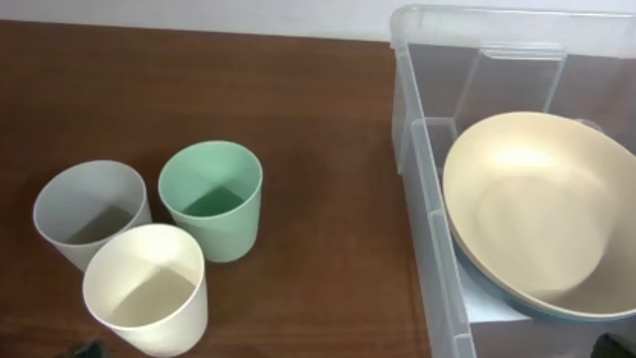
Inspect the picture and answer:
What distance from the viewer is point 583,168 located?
46.7 cm

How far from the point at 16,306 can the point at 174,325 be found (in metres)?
0.165

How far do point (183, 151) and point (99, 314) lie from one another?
0.437 feet

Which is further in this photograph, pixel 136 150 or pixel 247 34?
pixel 247 34

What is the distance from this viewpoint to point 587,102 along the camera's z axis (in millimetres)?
527

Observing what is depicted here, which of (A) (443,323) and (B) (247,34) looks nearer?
(A) (443,323)

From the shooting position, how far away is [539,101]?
20.64 inches

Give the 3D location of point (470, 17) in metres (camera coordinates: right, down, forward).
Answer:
(0.141, -0.149, 0.450)

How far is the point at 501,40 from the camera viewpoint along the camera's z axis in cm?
46.8

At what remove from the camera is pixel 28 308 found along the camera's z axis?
404mm

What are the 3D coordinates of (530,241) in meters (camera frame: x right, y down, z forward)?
(0.195, 0.057, 0.439)

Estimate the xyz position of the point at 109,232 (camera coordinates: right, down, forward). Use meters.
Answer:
(-0.173, 0.045, 0.424)

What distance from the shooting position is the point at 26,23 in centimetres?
64.4

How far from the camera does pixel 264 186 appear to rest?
0.486m

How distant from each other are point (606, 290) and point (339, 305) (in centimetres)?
23.3

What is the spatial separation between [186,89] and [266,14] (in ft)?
0.464

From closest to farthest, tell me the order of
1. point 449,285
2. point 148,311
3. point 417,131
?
point 449,285, point 417,131, point 148,311

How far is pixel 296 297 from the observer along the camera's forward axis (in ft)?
1.349

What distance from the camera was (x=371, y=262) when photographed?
1.421 ft

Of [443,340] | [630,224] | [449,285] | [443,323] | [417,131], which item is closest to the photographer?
[449,285]

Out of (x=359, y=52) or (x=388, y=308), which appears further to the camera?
(x=359, y=52)

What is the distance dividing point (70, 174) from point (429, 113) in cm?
35.0

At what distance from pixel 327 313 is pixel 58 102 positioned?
0.375m
